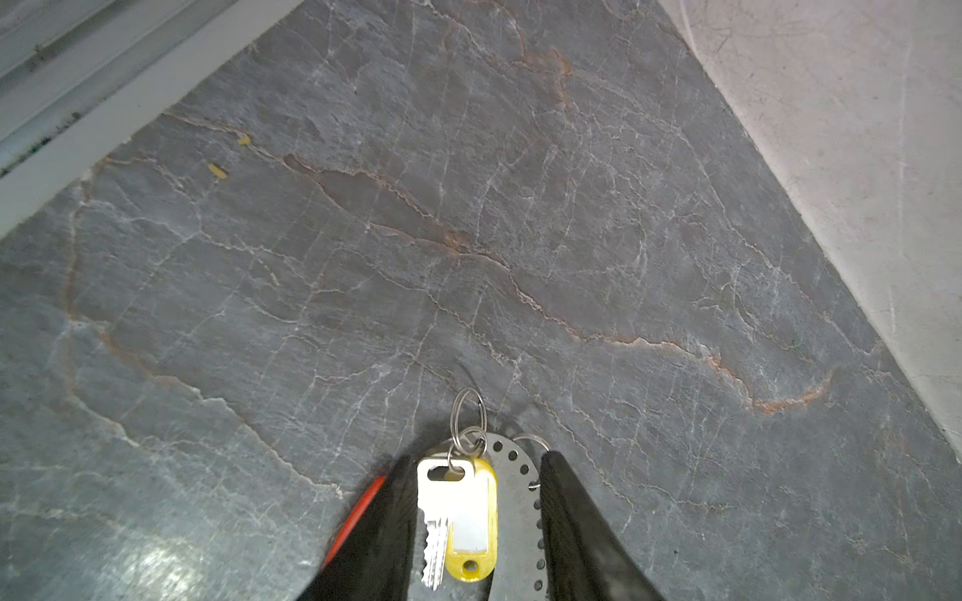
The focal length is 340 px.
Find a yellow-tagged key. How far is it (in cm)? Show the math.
Pixel: (472, 541)
Edges: (452, 517), (498, 523)
Apparent size = sqrt((498 - 452)**2 + (523 - 517)**2) = 46 px
True size ~ 1.9 cm
Depth = focal length * true size / apparent size = 340 * 1.9 / 46 = 14.0 cm
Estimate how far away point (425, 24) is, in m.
0.146
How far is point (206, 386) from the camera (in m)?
0.117
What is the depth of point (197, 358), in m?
0.116
